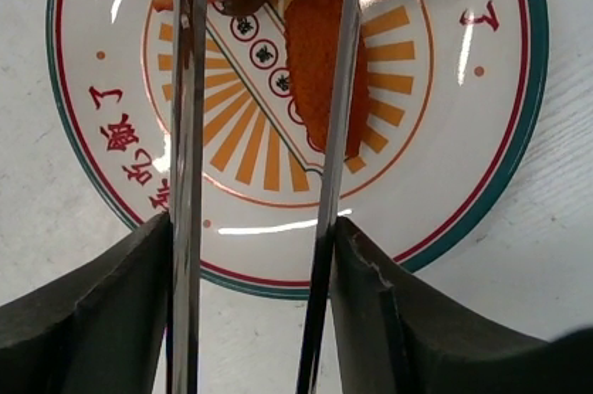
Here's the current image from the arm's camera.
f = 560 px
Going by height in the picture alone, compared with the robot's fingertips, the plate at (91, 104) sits higher.
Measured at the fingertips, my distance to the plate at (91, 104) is 135 millimeters.
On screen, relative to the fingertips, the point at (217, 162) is higher.
